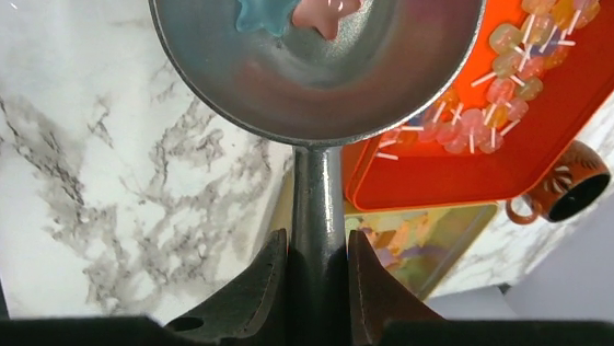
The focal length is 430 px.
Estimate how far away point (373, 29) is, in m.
0.128
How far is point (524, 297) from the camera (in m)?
0.755
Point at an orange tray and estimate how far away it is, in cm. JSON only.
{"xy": [428, 176], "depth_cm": 34.4}
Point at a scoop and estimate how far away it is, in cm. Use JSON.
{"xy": [304, 91], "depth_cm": 12.3}
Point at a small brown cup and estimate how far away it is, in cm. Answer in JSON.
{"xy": [576, 180], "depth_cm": 39.7}
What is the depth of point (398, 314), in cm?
7.7
